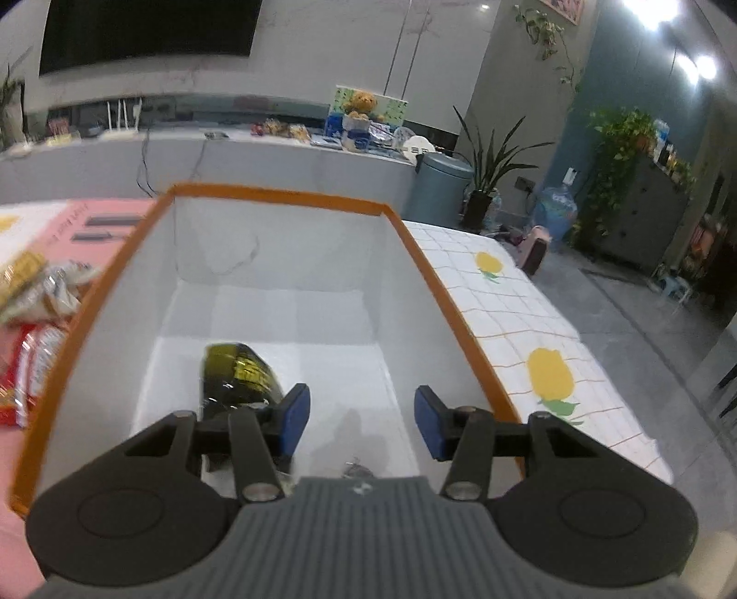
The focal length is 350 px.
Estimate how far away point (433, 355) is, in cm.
22.3
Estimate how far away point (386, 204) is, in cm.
32.1
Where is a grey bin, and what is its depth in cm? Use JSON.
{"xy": [443, 177], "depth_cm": 136.6}
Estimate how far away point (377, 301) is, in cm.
32.8
